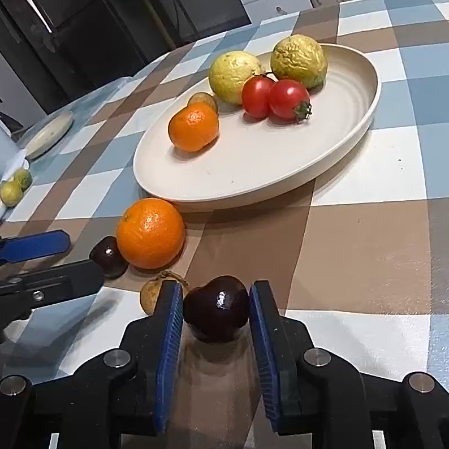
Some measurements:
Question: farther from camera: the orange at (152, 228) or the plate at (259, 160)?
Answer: The plate.

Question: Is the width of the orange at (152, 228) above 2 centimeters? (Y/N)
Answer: Y.

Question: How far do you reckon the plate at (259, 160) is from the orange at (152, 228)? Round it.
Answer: Around 9 centimeters.

